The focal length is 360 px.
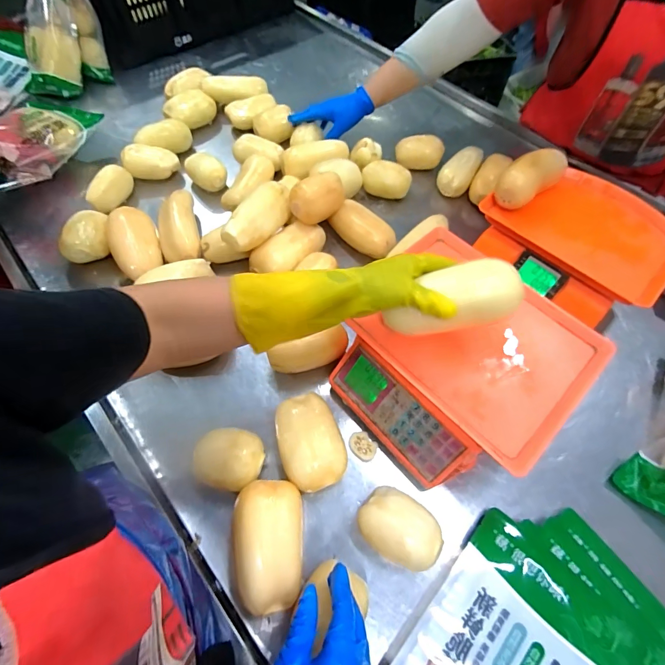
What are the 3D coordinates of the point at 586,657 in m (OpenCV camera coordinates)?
(0.270, 0.344, 0.384)

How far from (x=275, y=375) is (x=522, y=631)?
434 mm

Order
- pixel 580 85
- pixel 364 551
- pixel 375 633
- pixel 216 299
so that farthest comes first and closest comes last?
1. pixel 580 85
2. pixel 364 551
3. pixel 375 633
4. pixel 216 299

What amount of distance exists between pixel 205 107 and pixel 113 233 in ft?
1.405

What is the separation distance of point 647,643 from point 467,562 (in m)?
0.195

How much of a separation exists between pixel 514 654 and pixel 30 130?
1085mm

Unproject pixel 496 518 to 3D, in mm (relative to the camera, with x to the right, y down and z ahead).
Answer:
(208, 235, 458)

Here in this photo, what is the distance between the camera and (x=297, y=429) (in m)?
0.482

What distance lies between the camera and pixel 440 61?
2.319 feet

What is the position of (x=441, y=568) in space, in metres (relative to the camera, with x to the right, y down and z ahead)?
(0.133, 0.287, 0.446)

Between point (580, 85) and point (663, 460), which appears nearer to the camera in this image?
point (663, 460)

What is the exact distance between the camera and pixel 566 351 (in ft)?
1.523

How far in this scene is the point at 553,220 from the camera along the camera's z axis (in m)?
0.566

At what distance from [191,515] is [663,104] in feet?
3.179

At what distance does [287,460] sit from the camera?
0.471 meters

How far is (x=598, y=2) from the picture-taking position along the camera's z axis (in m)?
0.601

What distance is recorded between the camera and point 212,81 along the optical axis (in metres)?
0.853

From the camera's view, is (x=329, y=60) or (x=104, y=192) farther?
(x=329, y=60)

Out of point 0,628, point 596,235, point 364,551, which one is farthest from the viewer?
point 596,235

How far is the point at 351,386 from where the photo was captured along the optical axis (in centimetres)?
52.1

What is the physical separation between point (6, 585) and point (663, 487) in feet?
2.096

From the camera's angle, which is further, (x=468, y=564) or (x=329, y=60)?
(x=329, y=60)

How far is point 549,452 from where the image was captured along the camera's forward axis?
52.1cm
